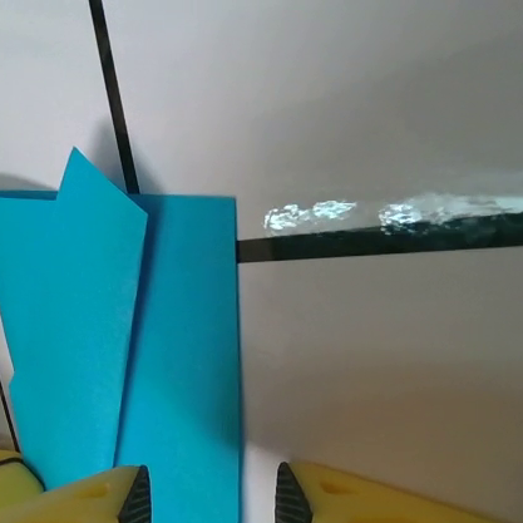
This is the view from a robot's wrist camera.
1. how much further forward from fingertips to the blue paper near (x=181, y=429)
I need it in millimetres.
approx. 19 mm
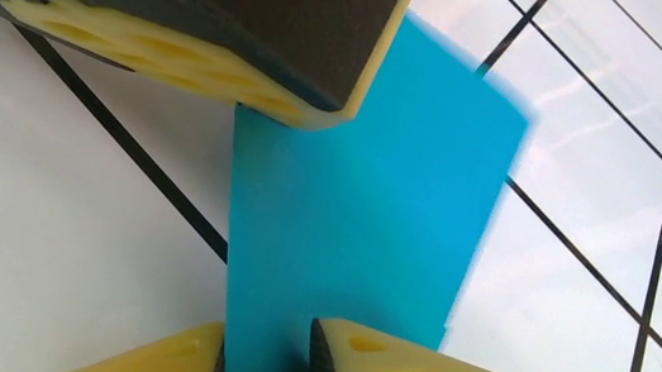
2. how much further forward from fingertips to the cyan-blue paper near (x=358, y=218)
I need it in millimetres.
approx. 44 mm
